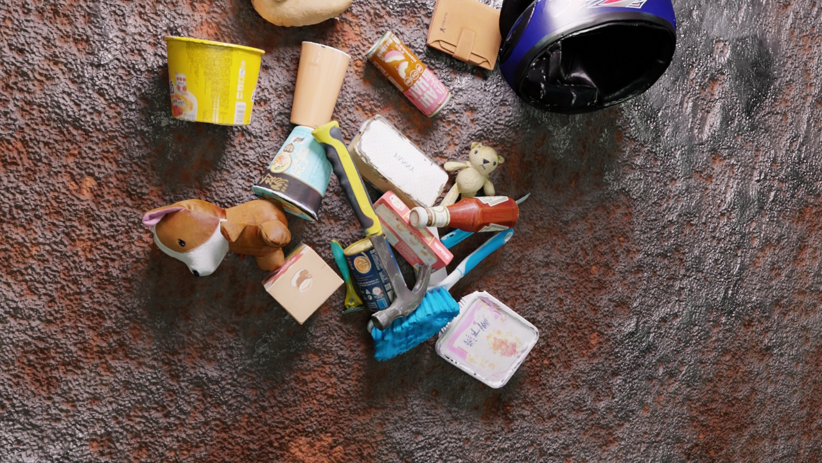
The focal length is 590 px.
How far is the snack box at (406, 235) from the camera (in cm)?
97.5
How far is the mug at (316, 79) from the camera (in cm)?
91.9
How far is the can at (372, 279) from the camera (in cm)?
98.0
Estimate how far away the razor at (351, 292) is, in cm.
98.6
